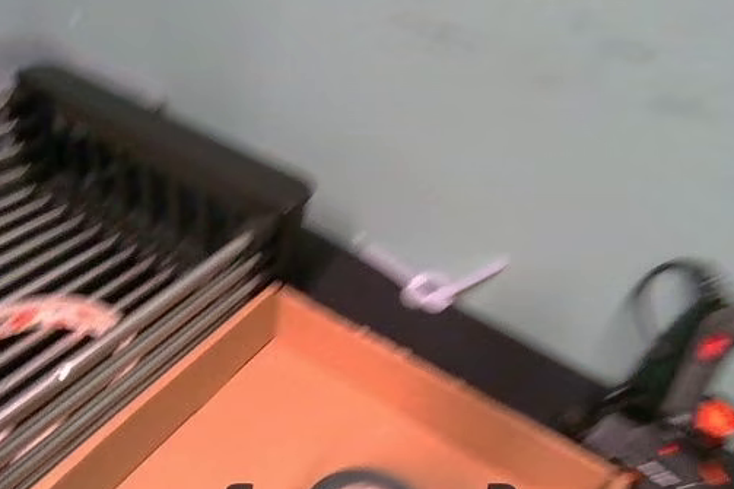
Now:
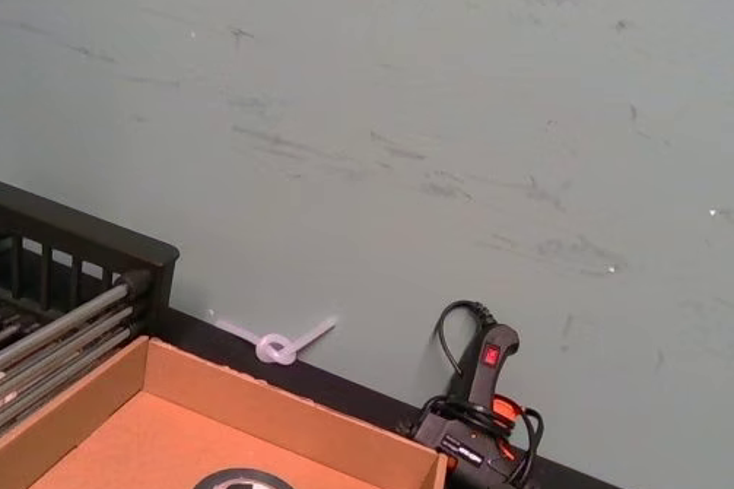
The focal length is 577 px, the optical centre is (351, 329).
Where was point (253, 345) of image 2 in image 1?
[399, 288]
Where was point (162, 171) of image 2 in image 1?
[304, 73]
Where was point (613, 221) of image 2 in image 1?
out of view
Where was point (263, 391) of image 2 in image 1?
[400, 368]
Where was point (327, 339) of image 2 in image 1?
[494, 282]
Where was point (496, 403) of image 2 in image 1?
[709, 409]
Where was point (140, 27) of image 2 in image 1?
out of view
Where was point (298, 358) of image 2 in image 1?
[454, 304]
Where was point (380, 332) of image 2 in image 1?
[557, 287]
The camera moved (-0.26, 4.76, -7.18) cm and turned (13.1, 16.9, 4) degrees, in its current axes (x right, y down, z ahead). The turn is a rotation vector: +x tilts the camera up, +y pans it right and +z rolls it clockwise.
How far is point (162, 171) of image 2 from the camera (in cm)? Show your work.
Match in image 1: (304, 73)
Lens distortion: small
With the camera's turn undone = (304, 73) rotated by (-13.1, -16.9, -4) degrees = (119, 217)
Parallax in y = 217 − 171 = 46 px
Pixels from centre = 217 − 329 = -112 px
Depth = (focal length × move down − pixels from centre × move ahead) / parallax = (577 × 4.76 − (-112) × (-7.18)) / 46 = (2746.52 − 804.16) / 46 = 1942.36 / 46 = 42.2 cm
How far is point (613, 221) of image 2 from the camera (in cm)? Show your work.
Match in image 1: out of view, so can't triangulate
Estimated depth ≈ 34.4 cm
